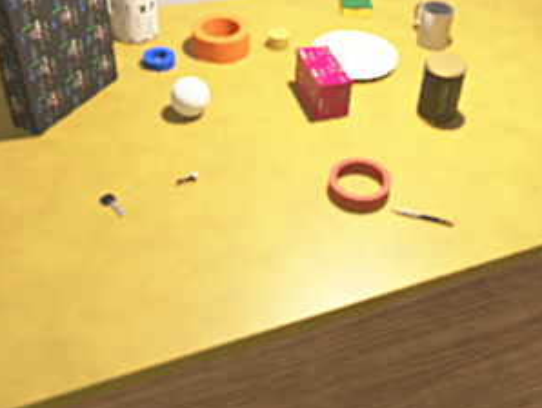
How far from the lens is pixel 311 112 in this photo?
1.186 m

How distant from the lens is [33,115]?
109.6cm

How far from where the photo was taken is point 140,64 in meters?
1.283

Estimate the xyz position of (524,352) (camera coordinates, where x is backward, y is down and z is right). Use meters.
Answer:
(-1.827, 0.404, 0.691)

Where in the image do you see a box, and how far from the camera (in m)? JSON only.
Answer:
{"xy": [322, 82], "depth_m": 1.124}

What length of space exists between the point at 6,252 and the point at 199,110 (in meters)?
0.372

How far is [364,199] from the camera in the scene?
1.000 m

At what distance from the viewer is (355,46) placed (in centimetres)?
134.6

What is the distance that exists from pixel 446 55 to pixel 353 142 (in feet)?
0.737

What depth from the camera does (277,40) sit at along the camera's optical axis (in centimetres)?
131.2

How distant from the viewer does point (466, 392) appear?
1744 mm

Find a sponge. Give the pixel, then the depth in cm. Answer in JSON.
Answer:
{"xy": [355, 0], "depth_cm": 144.3}

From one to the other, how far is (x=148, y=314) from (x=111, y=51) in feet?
1.728

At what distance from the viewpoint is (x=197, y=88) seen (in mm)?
1133

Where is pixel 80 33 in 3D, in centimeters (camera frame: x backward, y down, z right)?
(-111.3, -27.6, -30.5)
